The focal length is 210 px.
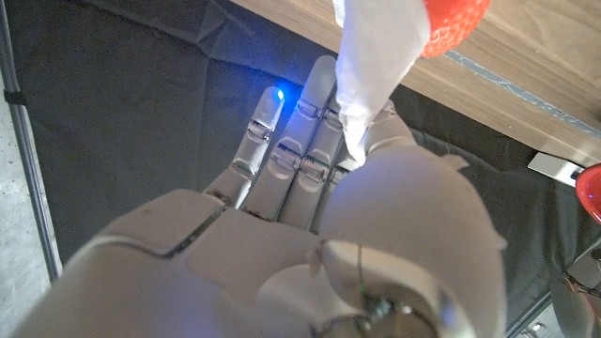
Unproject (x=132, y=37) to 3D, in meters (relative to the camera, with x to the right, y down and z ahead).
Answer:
(-0.333, -0.250, 0.405)

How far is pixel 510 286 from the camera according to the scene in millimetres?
685

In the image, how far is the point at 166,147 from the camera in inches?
19.31

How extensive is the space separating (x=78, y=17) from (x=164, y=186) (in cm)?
33.6

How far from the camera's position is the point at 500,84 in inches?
9.37

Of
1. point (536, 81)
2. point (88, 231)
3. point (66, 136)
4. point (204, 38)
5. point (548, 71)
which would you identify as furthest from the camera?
point (88, 231)

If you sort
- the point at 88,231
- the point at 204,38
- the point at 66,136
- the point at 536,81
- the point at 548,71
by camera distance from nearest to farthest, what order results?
the point at 548,71, the point at 536,81, the point at 204,38, the point at 66,136, the point at 88,231

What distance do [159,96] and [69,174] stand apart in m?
0.306

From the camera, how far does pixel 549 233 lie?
64.9 centimetres

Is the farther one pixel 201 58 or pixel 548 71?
pixel 201 58

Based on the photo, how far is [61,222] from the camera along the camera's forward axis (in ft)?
1.825

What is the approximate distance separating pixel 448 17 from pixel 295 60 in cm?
37.5

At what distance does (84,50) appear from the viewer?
1.352 feet

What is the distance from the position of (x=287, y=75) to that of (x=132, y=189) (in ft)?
1.529

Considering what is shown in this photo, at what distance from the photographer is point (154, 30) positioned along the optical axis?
1.321ft

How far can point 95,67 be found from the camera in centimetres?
42.4

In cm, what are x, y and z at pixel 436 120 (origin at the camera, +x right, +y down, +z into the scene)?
(31.9, -12.5, 50.4)

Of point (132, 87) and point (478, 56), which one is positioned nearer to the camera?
point (478, 56)

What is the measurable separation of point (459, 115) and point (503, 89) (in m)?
0.296

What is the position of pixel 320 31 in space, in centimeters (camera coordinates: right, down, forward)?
(2.7, -21.5, 33.5)

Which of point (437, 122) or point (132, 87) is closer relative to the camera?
point (132, 87)

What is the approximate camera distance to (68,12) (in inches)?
15.32

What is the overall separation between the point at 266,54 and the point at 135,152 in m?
0.372
